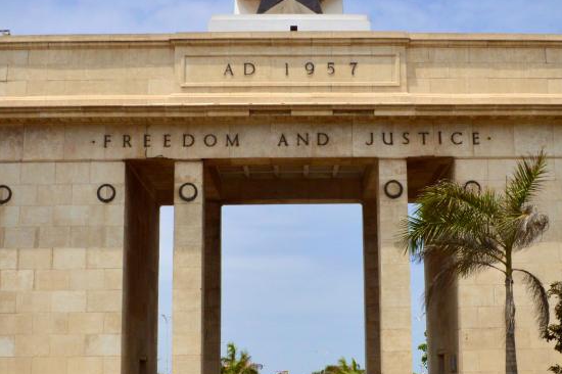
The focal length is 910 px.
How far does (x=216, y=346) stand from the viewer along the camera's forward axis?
41853 millimetres

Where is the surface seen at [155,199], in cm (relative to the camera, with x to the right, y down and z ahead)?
(-587, 60, 4250)

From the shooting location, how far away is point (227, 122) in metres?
33.8

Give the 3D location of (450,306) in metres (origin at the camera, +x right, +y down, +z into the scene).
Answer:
(6.52, 4.59, 34.88)

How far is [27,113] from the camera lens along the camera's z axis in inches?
1313

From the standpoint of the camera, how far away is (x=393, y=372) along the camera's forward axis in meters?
32.4

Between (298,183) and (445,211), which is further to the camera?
(298,183)

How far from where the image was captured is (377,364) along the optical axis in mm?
40821

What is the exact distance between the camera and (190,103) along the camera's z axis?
33390 mm

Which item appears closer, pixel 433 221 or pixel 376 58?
pixel 433 221

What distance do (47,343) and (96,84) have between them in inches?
393

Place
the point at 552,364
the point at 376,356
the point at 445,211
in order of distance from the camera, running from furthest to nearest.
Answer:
the point at 376,356
the point at 552,364
the point at 445,211

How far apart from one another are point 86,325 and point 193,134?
7.99 m

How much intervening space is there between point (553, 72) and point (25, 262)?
21329 mm

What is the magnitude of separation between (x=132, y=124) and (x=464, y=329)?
14307 millimetres

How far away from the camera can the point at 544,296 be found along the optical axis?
918 inches

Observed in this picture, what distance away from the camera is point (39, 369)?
106 feet

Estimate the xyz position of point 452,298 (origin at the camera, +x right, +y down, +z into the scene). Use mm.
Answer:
(6511, 4255, 34405)

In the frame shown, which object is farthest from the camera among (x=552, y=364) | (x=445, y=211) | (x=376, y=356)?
(x=376, y=356)

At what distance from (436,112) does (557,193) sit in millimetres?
5428

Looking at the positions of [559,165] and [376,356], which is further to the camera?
[376,356]

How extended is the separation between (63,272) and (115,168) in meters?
4.25

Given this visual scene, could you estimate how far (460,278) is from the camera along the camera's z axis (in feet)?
107
